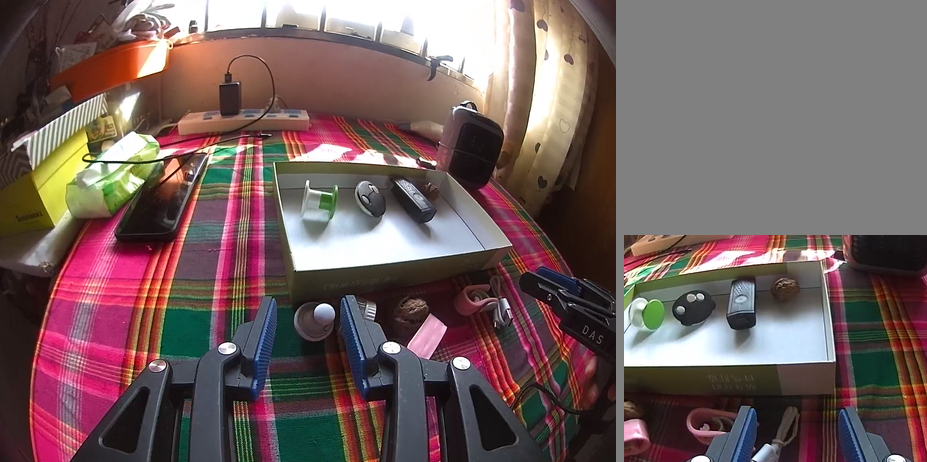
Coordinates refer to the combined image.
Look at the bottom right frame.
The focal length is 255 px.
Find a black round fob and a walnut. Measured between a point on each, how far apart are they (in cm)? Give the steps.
Black round fob: pixel (693, 308), depth ~ 25.0 cm
Walnut: pixel (784, 287), depth ~ 25.2 cm
Gap in the image plane ~ 9.8 cm
Depth gap = 25.2 - 25.0 = 0.2 cm
Distance = sqrt(gap in the image plane**2 + depth gap**2) = sqrt(9.8**2 + 0.2**2) = 9.8 cm
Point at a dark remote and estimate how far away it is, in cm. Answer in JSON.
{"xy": [741, 303], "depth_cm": 23.6}
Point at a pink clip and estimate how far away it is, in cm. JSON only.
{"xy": [704, 423], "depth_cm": 15.8}
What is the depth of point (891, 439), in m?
0.16
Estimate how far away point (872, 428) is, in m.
0.16
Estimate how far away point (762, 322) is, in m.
0.25
